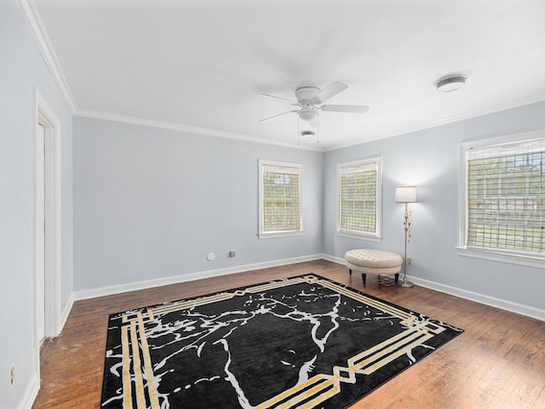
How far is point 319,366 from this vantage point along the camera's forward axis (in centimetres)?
239

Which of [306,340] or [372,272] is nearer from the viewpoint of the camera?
[306,340]

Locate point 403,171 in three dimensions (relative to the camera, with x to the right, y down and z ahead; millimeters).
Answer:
(2357, -592, 4850)

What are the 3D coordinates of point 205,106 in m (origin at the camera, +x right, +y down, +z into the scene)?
(-0.91, -1.35, 3.80)

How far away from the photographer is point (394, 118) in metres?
4.24

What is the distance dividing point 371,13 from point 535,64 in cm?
193

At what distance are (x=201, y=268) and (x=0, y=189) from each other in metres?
3.65

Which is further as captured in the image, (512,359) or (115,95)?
(115,95)

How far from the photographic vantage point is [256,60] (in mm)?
2538

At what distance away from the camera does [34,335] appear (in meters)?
2.16

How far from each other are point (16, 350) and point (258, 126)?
13.0ft

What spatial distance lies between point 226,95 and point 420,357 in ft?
11.4

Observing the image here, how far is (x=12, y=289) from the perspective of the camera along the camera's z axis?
178 centimetres

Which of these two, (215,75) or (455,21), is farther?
(215,75)

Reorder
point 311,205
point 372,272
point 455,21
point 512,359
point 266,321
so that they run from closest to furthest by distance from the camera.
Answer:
1. point 455,21
2. point 512,359
3. point 266,321
4. point 372,272
5. point 311,205

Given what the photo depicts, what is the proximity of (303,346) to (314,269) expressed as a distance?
296 centimetres

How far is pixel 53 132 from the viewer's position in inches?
116

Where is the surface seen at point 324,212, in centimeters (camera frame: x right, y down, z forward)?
(128, 20, 664)

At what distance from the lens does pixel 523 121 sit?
340 centimetres

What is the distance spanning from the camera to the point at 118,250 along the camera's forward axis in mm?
4331

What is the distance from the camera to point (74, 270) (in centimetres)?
402

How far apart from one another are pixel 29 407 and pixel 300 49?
11.1 feet

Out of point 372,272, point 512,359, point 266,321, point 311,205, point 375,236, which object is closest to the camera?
point 512,359
